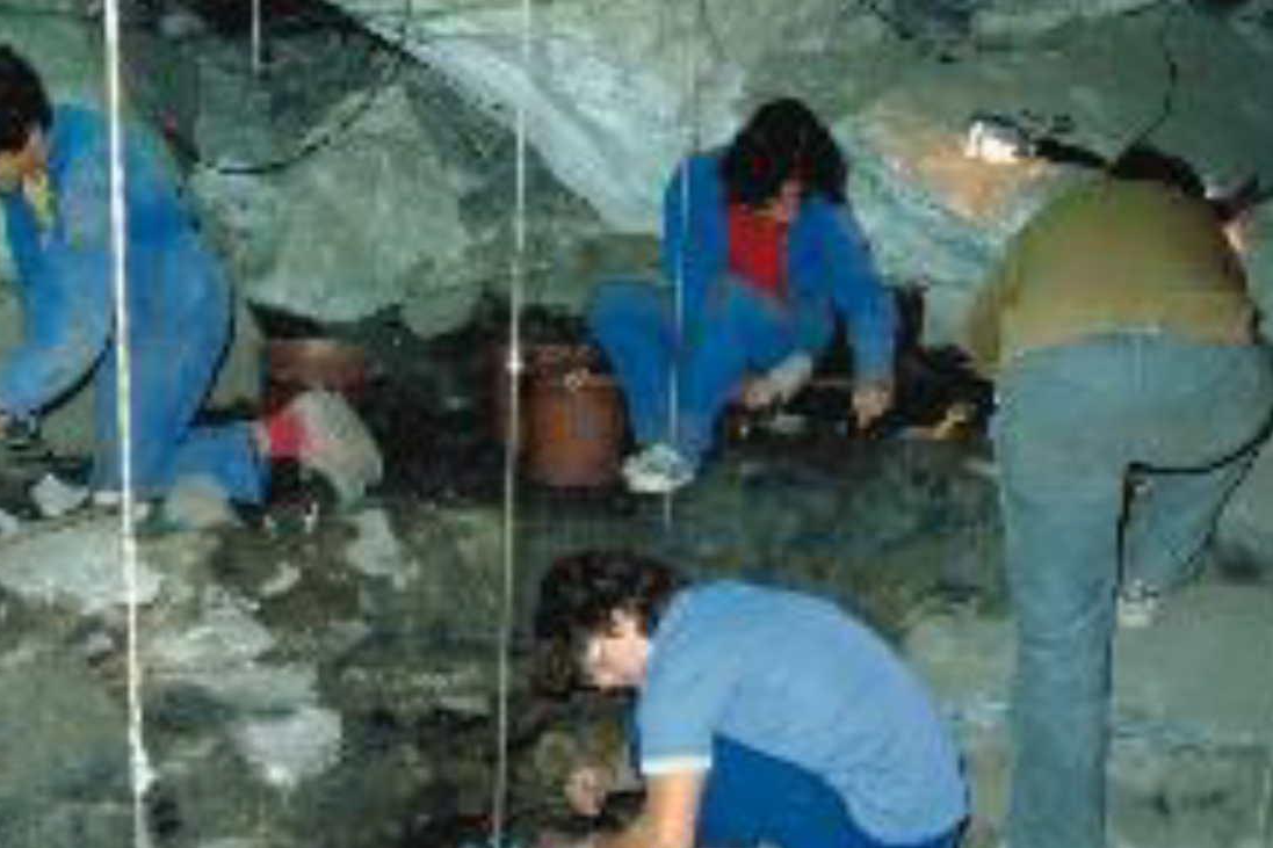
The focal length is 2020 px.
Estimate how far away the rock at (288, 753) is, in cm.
630.1
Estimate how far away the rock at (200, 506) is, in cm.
764.8
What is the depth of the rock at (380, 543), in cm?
758.6
